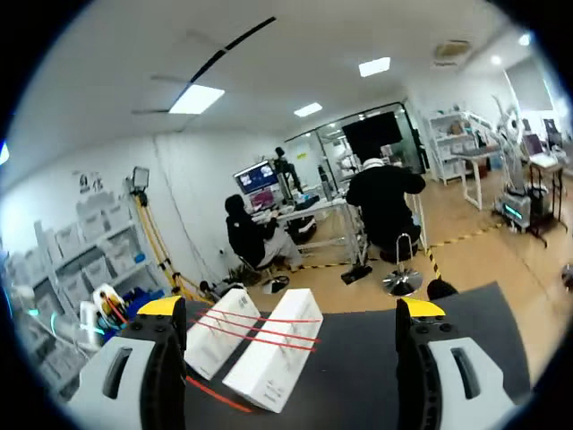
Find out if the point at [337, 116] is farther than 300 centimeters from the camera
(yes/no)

Yes

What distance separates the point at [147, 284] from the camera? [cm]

Around 170.0 centimeters

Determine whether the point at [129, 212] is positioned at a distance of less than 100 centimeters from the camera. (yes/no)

No

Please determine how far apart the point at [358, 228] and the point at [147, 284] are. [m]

Around 2.811 meters

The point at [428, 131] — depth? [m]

Around 3.053 meters

